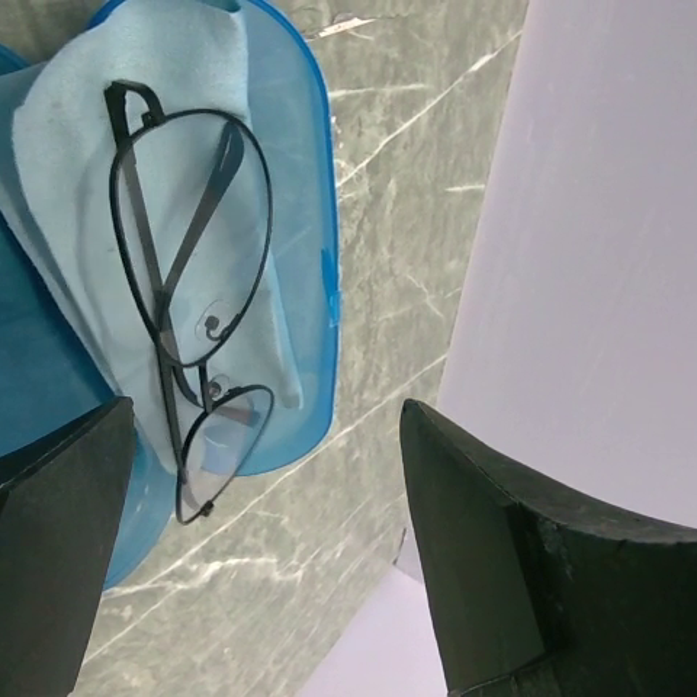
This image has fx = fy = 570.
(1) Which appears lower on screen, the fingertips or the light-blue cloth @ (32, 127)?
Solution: The fingertips.
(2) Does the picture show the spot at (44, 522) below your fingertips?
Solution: Yes.
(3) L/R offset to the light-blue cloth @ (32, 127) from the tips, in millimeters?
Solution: Left: 41 mm.
